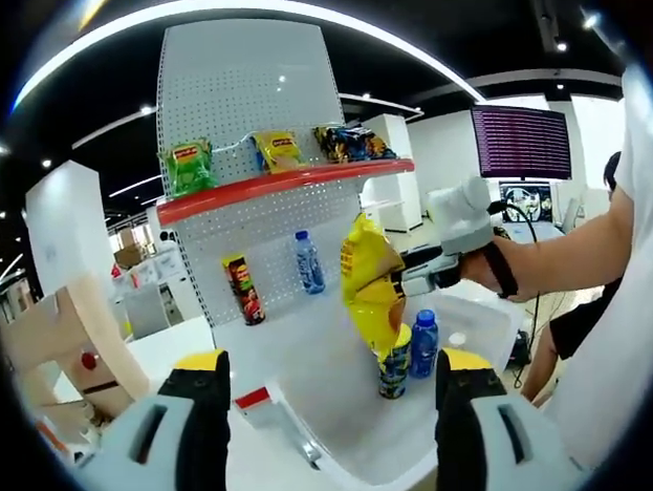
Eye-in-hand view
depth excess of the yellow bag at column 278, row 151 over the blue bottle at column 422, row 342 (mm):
147
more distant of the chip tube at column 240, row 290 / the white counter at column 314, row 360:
chip tube
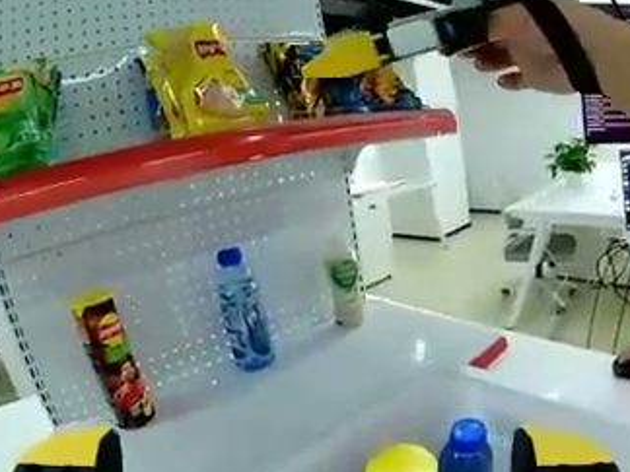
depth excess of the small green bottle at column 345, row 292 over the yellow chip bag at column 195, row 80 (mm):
308
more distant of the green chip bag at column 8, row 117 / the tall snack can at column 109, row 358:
tall snack can
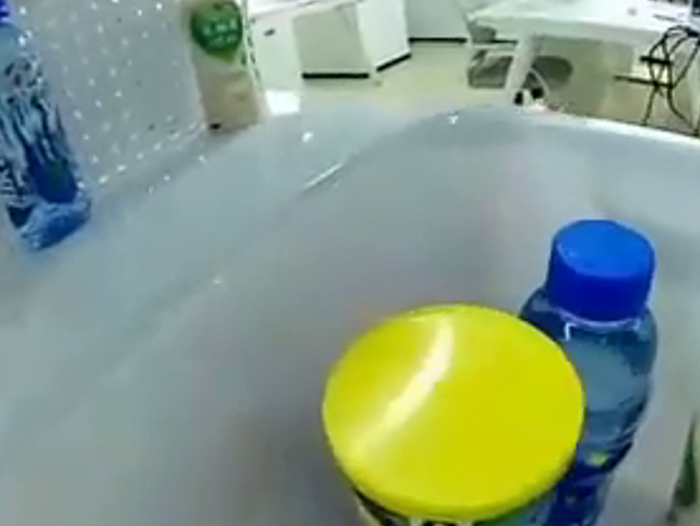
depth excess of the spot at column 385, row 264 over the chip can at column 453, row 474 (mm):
99
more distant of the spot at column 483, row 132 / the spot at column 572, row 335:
spot at column 483, row 132
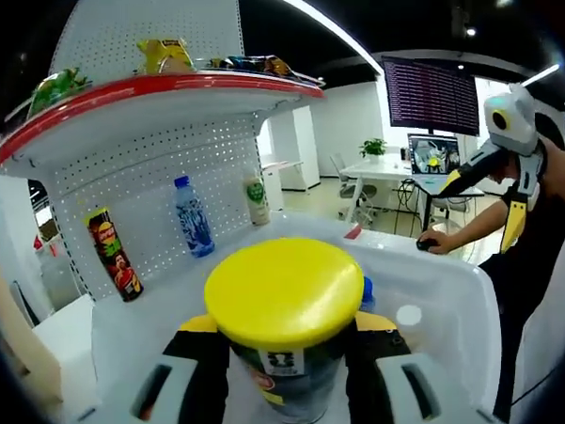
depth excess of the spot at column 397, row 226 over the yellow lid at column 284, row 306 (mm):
2228
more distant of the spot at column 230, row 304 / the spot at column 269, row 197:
spot at column 269, row 197
